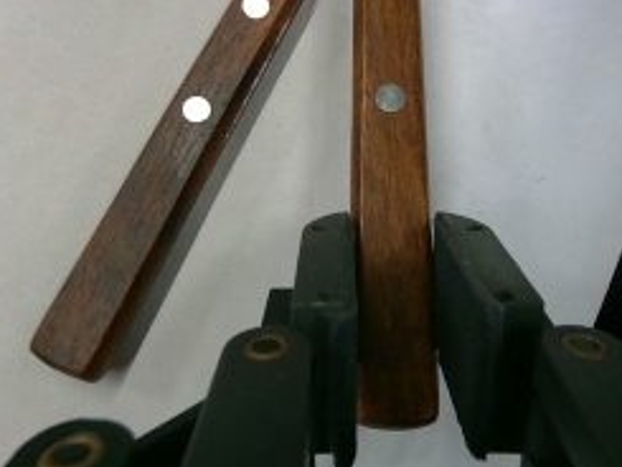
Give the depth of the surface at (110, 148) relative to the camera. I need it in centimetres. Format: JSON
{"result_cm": 13.2}
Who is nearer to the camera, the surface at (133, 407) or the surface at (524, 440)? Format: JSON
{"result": "surface at (524, 440)"}
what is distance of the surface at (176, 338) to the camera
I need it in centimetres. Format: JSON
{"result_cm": 12.6}
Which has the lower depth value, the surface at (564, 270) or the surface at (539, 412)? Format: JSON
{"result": "surface at (539, 412)"}
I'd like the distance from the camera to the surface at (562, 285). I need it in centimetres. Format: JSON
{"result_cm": 12.0}
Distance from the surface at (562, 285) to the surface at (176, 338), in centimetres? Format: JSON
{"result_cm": 8.8}
